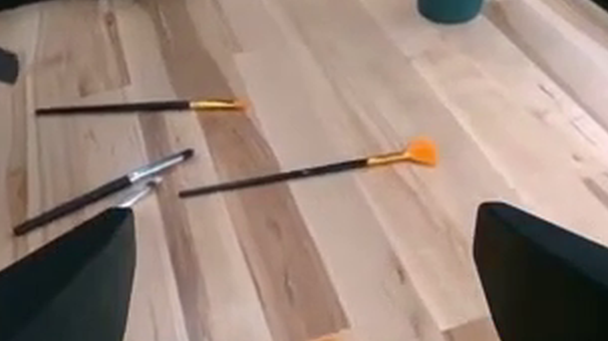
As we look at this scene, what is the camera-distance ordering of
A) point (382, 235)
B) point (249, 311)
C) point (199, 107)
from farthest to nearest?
1. point (199, 107)
2. point (382, 235)
3. point (249, 311)

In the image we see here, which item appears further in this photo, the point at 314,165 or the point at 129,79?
the point at 129,79

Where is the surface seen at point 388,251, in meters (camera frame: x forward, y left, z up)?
(0.405, -0.050, -0.048)

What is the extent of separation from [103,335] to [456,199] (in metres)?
0.36

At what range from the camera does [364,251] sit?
0.41 m

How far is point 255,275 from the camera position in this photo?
39.6 cm

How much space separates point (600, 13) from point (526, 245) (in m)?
0.54

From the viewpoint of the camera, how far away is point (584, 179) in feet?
1.44

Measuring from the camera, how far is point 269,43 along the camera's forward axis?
0.56 metres

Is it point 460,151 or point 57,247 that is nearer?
point 57,247

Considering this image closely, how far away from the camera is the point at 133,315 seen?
38.0 centimetres

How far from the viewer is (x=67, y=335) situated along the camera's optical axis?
0.08 meters

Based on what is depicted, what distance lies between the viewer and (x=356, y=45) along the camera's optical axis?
0.56 metres

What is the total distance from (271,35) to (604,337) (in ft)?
1.70

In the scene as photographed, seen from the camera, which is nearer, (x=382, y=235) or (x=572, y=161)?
(x=382, y=235)

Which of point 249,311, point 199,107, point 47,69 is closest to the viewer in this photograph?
point 249,311

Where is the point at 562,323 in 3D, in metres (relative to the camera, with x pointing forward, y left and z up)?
(0.086, -0.032, -0.019)

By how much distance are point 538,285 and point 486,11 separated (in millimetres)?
529

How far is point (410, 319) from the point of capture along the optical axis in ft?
1.22

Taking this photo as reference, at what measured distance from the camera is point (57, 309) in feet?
0.24

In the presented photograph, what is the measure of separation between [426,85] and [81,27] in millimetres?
329

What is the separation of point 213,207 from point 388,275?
0.404 ft

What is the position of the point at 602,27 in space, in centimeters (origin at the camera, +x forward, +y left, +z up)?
(55.2, -24.8, 12.1)
